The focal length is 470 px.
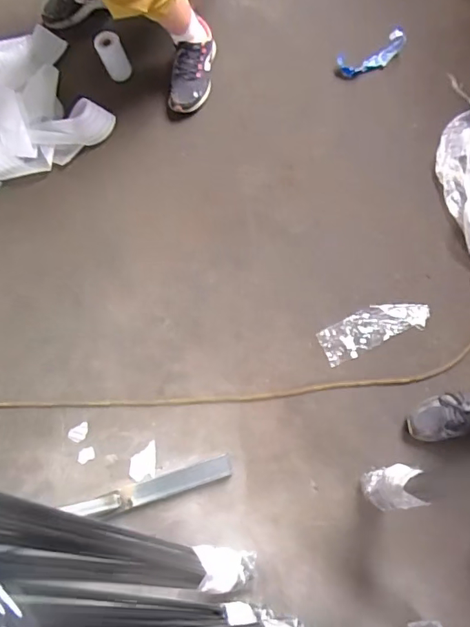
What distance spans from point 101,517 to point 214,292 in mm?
582

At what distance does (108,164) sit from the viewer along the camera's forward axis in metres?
1.38

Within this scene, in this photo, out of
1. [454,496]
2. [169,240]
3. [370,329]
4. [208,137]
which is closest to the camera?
[454,496]

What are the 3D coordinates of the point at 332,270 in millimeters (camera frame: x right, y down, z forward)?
(248, -105, 1201)

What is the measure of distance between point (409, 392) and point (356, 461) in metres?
0.21

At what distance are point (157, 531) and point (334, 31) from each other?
1460 mm

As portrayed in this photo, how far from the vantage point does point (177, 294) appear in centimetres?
122.9

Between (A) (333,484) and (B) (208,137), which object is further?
(B) (208,137)

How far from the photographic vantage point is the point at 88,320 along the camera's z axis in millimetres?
1228

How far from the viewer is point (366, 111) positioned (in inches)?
54.24

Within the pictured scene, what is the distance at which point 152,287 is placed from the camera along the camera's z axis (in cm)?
124.0

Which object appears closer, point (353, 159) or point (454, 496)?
point (454, 496)

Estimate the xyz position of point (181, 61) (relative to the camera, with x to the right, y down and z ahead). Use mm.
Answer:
(-141, -675, 1367)

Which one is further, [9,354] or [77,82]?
[77,82]

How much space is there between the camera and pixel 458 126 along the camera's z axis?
1.26 metres

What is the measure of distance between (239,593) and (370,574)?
288mm

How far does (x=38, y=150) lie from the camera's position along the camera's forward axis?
1.39m

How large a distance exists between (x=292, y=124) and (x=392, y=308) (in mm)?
624

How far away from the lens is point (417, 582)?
938 mm

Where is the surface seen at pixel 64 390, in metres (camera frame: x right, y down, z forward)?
(-0.412, 0.192, 1.170)

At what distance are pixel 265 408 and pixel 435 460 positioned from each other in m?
0.40

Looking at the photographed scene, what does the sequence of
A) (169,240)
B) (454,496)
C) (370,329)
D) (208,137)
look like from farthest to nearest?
(208,137)
(169,240)
(370,329)
(454,496)

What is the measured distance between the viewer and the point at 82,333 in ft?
4.00
